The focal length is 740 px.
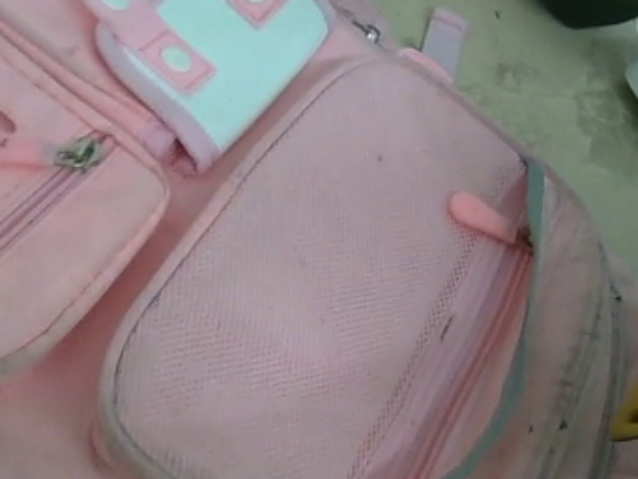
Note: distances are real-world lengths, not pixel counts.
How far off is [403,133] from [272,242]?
0.287ft

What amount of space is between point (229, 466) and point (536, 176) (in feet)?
0.620

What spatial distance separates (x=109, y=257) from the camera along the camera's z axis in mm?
234

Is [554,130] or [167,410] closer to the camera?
[167,410]

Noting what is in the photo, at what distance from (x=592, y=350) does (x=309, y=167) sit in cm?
12.6

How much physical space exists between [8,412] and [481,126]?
0.769 ft

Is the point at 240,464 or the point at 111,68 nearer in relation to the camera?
the point at 240,464

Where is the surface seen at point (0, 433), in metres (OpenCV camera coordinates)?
(-0.091, 0.055, 0.198)

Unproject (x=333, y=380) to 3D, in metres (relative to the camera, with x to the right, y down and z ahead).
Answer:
(0.005, 0.047, 0.244)

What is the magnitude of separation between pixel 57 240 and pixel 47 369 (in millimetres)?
42

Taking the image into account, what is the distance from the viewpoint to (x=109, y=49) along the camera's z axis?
280 millimetres

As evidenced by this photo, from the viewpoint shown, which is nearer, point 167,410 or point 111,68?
point 167,410

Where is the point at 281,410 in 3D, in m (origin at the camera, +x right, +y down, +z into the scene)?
(-0.012, 0.054, 0.227)

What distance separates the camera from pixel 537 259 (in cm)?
29.5

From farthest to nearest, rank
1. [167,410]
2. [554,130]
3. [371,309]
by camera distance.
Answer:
[554,130]
[371,309]
[167,410]

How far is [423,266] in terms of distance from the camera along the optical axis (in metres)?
0.286

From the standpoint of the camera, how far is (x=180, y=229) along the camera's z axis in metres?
0.259

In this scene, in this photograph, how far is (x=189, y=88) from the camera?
0.290 metres

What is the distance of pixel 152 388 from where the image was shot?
20.8 cm

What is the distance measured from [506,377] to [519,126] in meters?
0.273

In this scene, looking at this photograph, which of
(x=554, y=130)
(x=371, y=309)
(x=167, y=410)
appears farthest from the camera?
(x=554, y=130)

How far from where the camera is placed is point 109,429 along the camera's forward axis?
0.194 metres

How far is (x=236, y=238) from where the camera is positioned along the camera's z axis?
0.259 m
